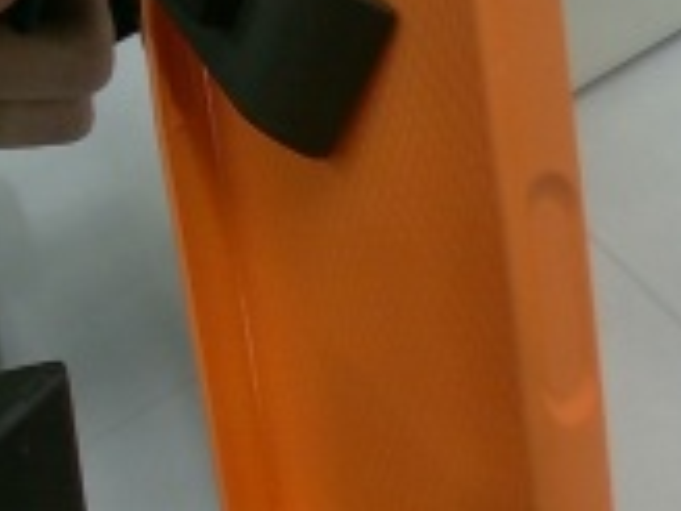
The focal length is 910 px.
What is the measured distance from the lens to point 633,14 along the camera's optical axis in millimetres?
316

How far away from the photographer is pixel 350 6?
11.0cm

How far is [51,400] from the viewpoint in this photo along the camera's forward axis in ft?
0.284

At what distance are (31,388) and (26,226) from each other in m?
0.348

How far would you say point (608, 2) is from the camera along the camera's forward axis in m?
0.309

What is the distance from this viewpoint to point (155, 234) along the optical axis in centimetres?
37.6

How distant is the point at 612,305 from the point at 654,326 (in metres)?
0.015

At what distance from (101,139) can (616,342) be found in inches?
10.98

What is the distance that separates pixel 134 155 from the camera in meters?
0.421

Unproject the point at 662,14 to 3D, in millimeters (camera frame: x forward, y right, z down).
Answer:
(320, 115, -86)

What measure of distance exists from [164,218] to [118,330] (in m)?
0.058

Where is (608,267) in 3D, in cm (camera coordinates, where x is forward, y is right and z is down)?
(27.3, 8.3, 0.4)

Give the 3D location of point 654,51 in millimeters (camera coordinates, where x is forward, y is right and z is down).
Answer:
(331, 116, -75)

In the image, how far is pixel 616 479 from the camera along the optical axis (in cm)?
22.5

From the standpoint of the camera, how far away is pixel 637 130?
30.8cm

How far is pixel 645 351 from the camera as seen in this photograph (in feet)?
0.811

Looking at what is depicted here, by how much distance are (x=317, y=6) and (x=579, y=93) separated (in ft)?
0.794
